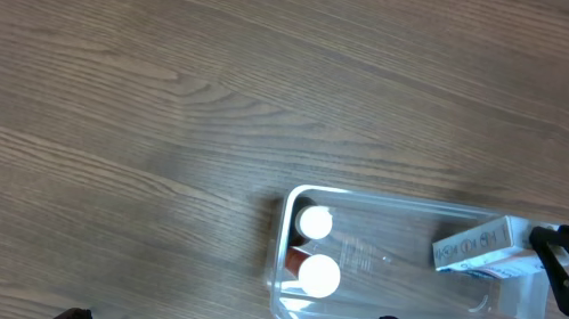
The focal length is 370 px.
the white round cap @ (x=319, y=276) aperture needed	3.4 cm
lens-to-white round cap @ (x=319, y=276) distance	29.8 cm
